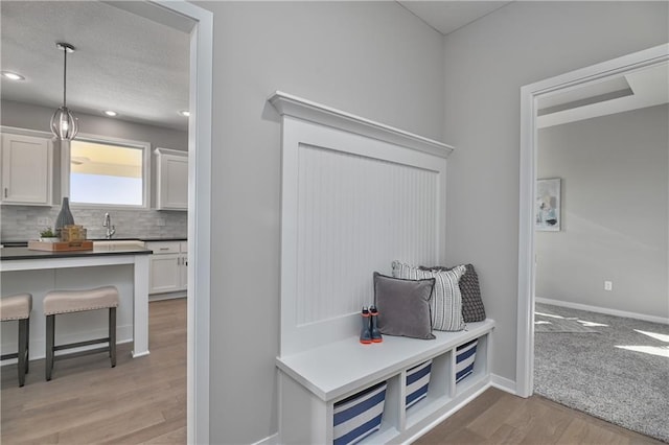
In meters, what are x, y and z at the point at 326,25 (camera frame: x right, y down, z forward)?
(-0.05, -1.19, 1.94)

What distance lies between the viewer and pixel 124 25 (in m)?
2.58

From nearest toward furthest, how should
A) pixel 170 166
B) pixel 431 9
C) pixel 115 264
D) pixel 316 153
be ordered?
pixel 316 153 → pixel 431 9 → pixel 115 264 → pixel 170 166

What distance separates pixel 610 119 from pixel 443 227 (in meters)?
3.47

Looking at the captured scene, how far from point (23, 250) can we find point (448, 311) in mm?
3455

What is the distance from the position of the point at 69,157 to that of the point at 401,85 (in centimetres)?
477

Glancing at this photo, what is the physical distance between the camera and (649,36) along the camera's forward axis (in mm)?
1794

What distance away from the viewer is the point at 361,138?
207 centimetres

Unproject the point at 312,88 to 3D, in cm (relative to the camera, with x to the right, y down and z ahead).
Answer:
(-13, -78, 187)

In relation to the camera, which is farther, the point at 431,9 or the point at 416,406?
the point at 431,9

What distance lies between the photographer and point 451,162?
107 inches

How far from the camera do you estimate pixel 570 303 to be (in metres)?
4.58

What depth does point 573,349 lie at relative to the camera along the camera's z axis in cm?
300

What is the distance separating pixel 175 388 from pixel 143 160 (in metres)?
4.14

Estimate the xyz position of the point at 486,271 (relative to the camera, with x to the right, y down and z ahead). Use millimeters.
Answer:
(1166, 372, 2459)

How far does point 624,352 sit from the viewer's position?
2.95 m

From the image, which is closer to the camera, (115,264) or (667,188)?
(115,264)

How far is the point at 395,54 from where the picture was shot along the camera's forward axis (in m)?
2.36

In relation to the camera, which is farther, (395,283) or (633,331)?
(633,331)

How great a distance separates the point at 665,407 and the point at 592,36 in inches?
94.8

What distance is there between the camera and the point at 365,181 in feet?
6.99

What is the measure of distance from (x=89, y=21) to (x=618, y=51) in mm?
3693

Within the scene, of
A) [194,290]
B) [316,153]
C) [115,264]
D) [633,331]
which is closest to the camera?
[194,290]
